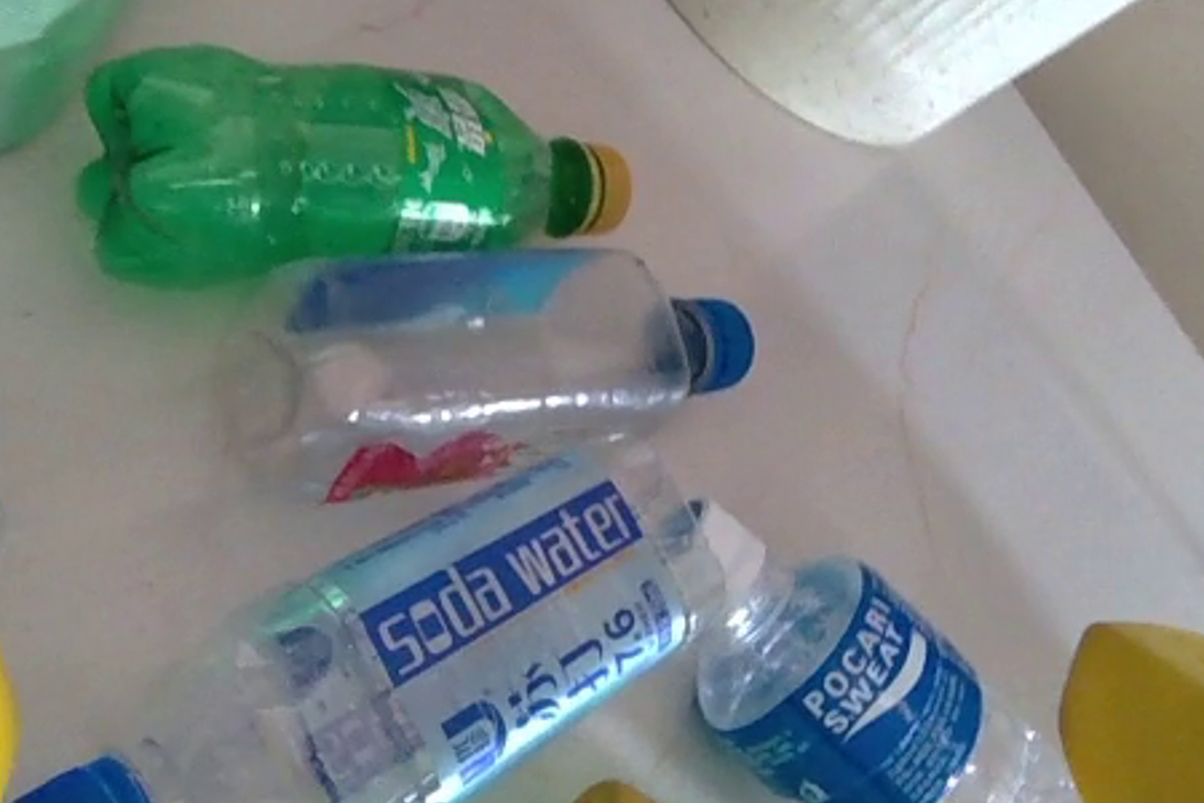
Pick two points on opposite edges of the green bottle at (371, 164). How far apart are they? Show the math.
Actual span ≈ 15.7 cm
Opposite edges: (92, 164), (624, 164)
Span in the image = 624 - 92 = 532 px
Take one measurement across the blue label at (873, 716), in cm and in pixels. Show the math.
Actual span ≈ 5.7 cm
Opposite edges: (800, 802), (941, 637)
Span in the image = √((941 - 800)² + (802 - 637)²) = 217 px
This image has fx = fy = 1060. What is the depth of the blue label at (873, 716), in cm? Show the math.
Distance from the camera = focal length · actual span / span in the image = 1060 · 5.7 / 217 = 27.8 cm
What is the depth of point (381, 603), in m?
0.210
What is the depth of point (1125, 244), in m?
0.611
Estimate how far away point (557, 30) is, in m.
0.426
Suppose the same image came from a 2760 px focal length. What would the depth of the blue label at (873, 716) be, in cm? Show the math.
Distance from the camera = focal length · actual span / span in the image = 2760 · 5.7 / 217 = 72.5 cm
